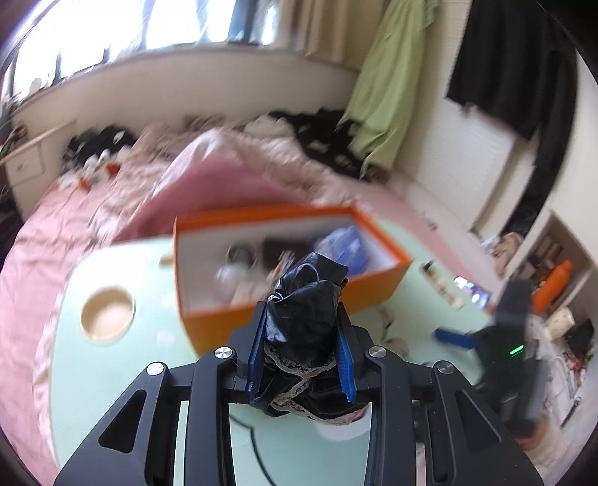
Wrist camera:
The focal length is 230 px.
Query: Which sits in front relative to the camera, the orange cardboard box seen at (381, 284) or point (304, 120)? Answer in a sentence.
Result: Between the orange cardboard box seen at (381, 284) and point (304, 120), the one closer to the camera is the orange cardboard box seen at (381, 284).
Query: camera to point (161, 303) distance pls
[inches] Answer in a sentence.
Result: Along the camera's viewing axis, point (161, 303) is 8 in out.
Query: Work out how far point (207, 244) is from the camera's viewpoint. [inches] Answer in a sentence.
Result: The range from the camera to point (207, 244) is 10 in.
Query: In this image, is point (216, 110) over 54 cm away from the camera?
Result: Yes
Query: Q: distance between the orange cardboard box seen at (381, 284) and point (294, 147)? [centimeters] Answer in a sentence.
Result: Taking depth into account, the orange cardboard box seen at (381, 284) and point (294, 147) are 68 cm apart.
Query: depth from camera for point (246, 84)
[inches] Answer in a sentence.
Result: Point (246, 84) has a depth from the camera of 40 in.
